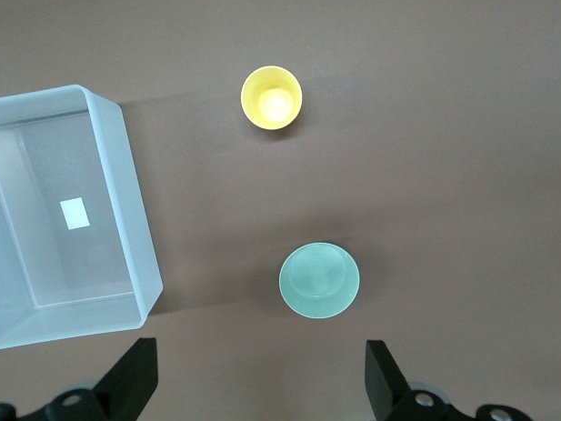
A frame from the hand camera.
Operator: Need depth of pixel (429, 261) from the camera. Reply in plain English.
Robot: Pixel (429, 261) sits about 56.1 cm away.
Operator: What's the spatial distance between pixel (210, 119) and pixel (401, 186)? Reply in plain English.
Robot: Roughly 30.7 cm in a straight line.
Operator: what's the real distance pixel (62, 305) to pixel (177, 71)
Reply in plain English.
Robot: They're about 42.4 cm apart.
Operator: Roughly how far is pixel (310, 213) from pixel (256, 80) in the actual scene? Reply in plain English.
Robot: Straight line: 21.0 cm.
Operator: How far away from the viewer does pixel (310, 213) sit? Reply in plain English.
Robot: Looks like 55.0 cm.
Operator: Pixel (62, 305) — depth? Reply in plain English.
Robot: I'd estimate 58.5 cm.
